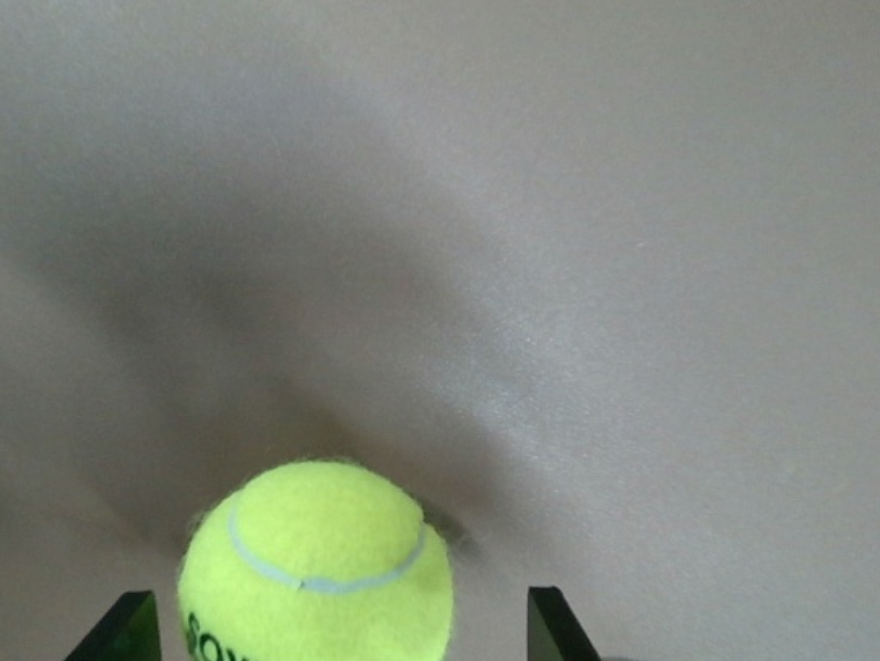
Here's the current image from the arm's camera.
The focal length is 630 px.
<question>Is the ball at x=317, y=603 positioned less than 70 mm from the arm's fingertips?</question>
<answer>Yes</answer>
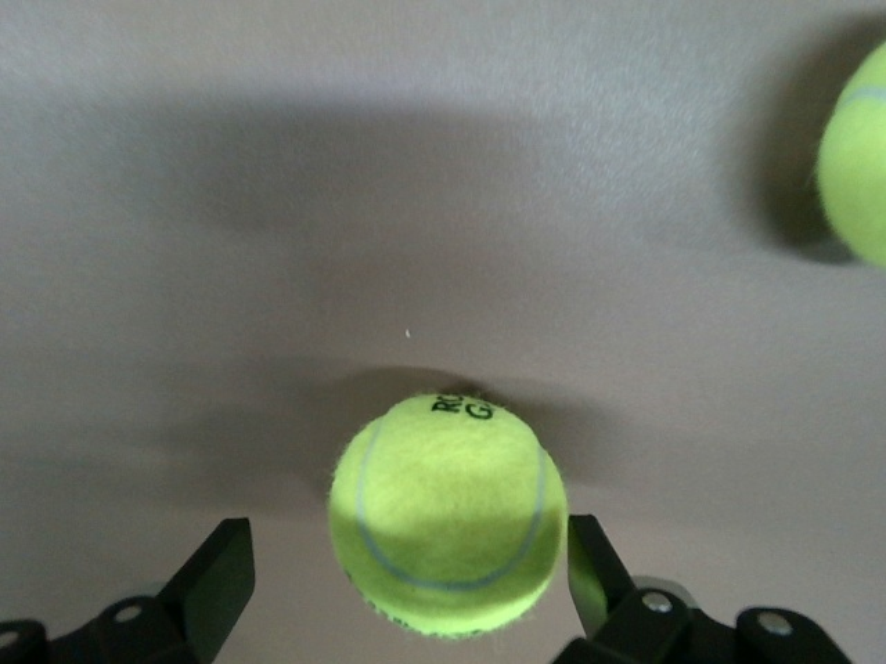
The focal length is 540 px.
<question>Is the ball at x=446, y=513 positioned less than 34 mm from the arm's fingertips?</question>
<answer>No</answer>
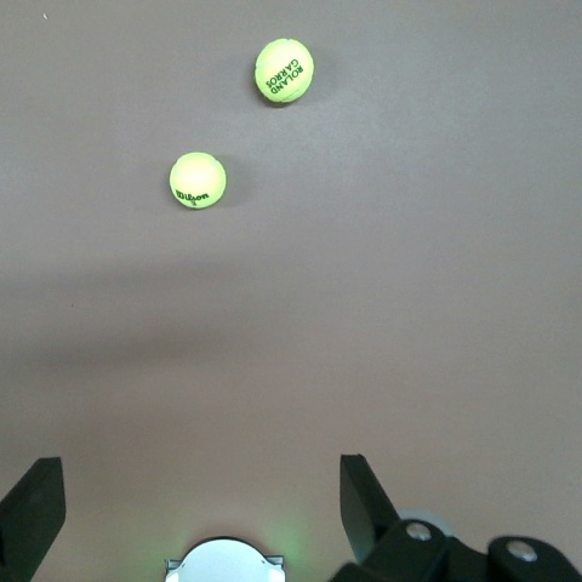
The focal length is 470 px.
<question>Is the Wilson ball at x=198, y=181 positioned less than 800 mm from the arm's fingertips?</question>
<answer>Yes</answer>
